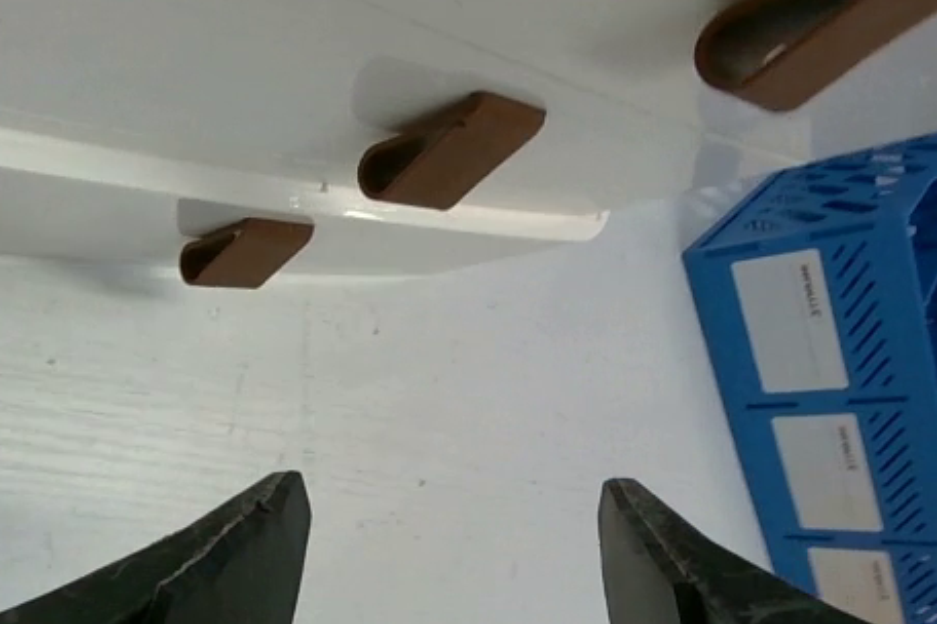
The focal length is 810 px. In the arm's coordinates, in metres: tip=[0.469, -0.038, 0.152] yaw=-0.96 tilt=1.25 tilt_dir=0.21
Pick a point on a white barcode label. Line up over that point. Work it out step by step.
White barcode label: at (785, 302)
Going straight down, the gripper lands at: (122, 512)
Gap right in the image ≈ 0.347 m
Gap up in the image ≈ 0.133 m
Image right, in the arm's axes = (cos(yaw), sin(yaw)) = (cos(-0.96), sin(-0.96)) = (0.574, -0.819)
Image up, in the arm's axes = (-sin(yaw), cos(yaw)) = (0.819, 0.574)
Move = gap right × image right + gap up × image up = 0.347 × (0.574, -0.819) + 0.133 × (0.819, 0.574) = (0.308, -0.208) m
Goal = tip + move = (0.469, -0.038) + (0.308, -0.208) = (0.777, -0.246) m
Distance to move = √(0.308² + (-0.208)²) = 0.372 m
Lined up already (within 0.02 m)? 0.372 ≥ 0.02, so no
